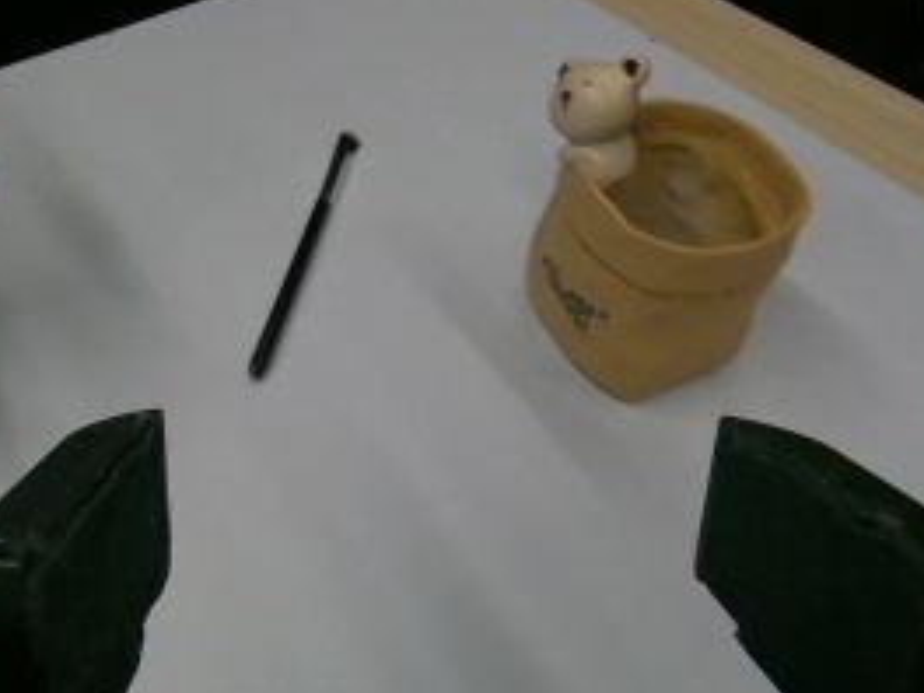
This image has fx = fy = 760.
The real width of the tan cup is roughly seven centimetres.
